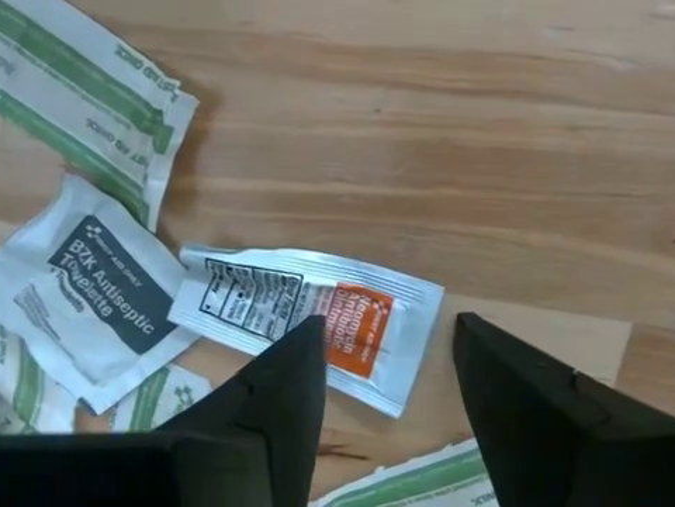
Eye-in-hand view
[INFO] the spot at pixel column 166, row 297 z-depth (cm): 10
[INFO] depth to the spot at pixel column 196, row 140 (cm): 9
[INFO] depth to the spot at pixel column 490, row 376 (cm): 8
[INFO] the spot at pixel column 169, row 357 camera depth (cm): 10
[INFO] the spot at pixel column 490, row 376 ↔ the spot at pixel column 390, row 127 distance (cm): 5
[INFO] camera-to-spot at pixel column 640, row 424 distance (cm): 6
